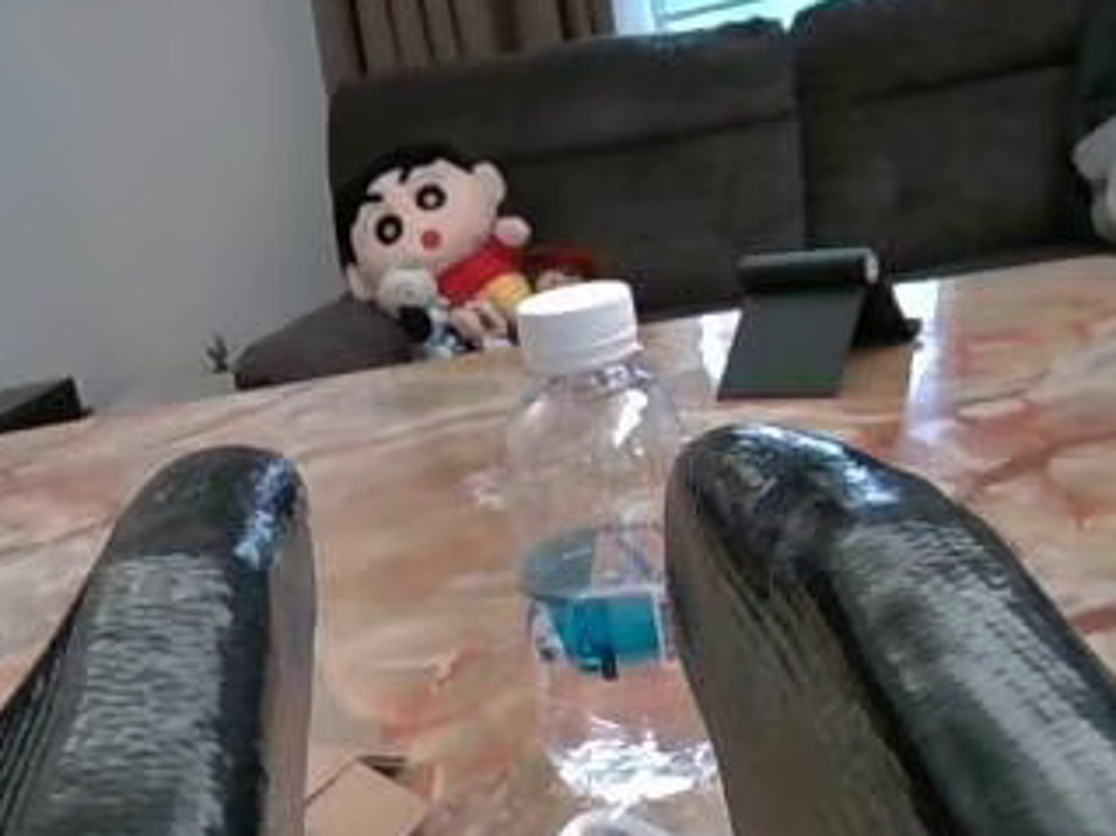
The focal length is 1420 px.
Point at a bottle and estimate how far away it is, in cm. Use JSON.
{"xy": [596, 435], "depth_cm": 34.8}
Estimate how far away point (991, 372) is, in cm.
67.4
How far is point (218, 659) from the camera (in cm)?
6.6
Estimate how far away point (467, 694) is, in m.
0.466
